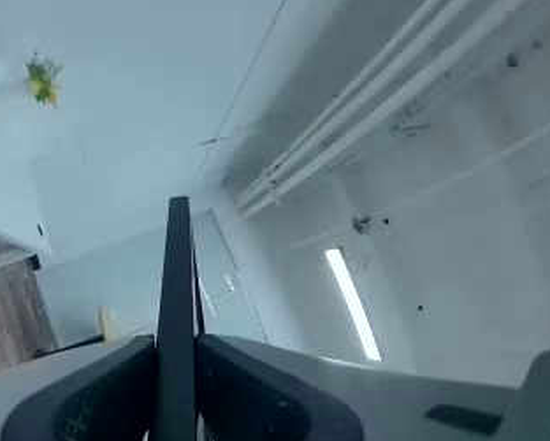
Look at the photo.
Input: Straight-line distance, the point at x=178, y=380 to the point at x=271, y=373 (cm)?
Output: 4.1 centimeters
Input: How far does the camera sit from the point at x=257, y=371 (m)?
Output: 0.078 meters
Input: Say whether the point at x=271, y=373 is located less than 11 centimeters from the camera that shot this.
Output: Yes
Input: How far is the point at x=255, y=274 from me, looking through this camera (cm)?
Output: 259.3 centimeters
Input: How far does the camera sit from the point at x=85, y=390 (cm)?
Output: 5.2 centimeters
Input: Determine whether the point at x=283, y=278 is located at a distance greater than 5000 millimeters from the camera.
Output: No
